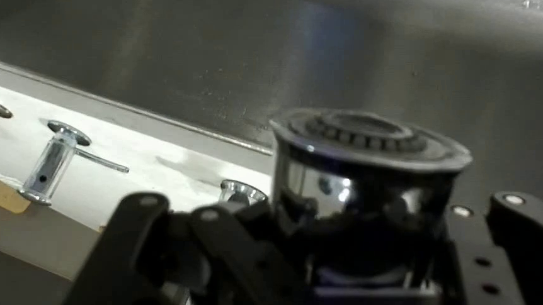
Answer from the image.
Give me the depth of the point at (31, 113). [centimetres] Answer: 47.3 centimetres
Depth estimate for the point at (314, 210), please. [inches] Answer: 4.3 inches
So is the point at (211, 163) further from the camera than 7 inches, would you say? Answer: yes
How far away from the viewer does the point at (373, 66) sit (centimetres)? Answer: 43.4 centimetres
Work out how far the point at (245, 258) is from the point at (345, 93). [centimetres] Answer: 34.1 centimetres
